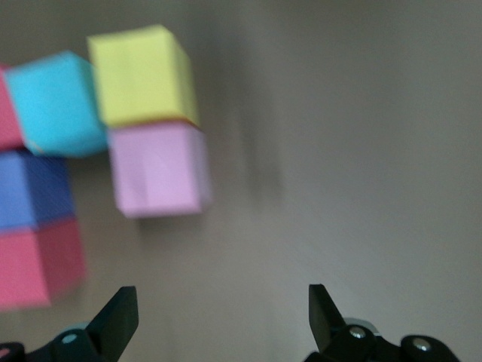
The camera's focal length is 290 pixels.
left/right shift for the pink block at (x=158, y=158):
5.0 centimetres to the left
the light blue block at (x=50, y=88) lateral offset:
13.4 centimetres to the left
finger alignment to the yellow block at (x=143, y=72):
6.2 centimetres to the left and 13.4 centimetres up
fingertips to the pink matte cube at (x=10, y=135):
16.8 centimetres to the left, 8.8 centimetres up and 7.2 centimetres forward
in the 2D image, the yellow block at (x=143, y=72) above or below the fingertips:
above
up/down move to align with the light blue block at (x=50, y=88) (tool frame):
12.3 centimetres up
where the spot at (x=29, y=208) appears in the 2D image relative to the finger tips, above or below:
above
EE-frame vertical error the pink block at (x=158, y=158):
7.1 centimetres up
